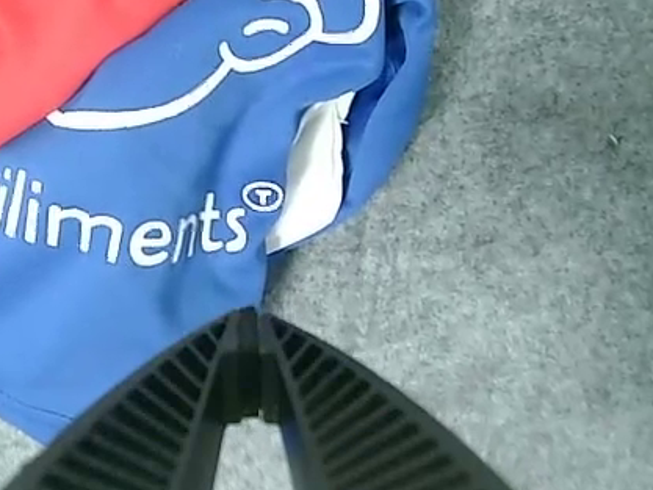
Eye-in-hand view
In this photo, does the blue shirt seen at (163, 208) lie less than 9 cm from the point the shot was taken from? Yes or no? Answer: No.
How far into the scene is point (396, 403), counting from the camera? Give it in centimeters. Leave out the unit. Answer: 10.4
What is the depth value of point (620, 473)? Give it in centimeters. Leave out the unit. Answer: 25.0
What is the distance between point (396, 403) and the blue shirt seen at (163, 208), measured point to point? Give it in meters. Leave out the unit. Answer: 0.110
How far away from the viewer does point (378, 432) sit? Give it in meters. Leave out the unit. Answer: 0.098
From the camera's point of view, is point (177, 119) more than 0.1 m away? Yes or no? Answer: Yes.
